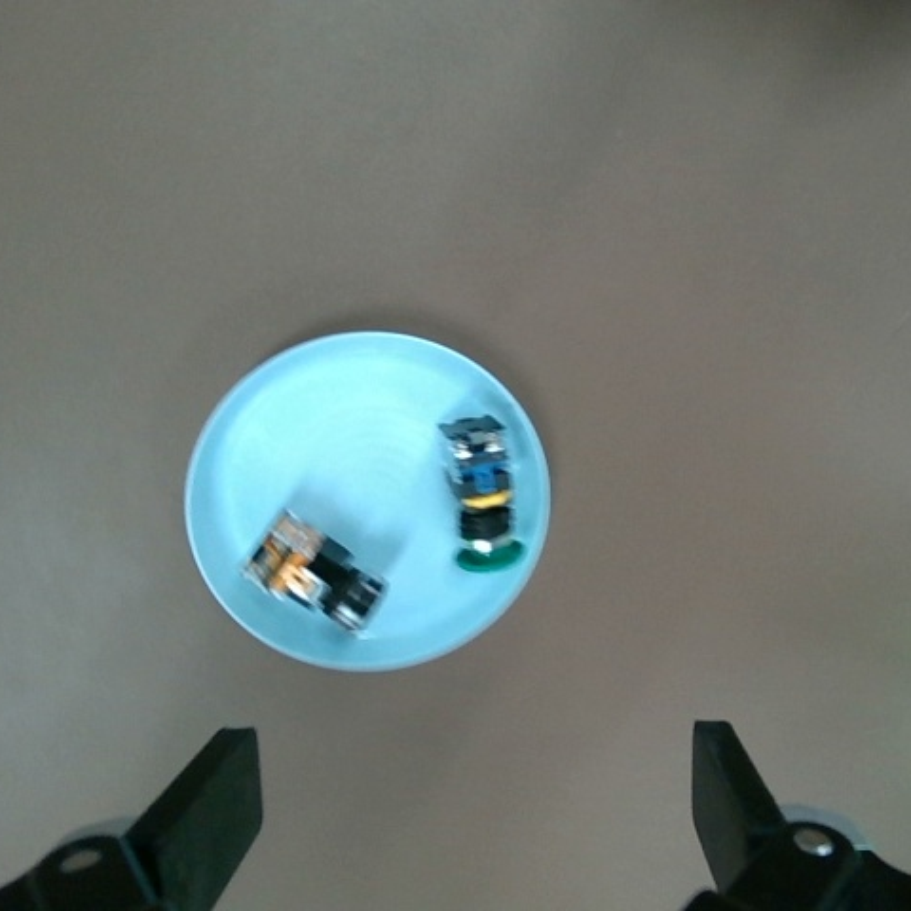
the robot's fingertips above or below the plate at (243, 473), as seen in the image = Below
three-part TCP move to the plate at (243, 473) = Left: 0.135 m, up: 0.038 m, forward: 0.216 m
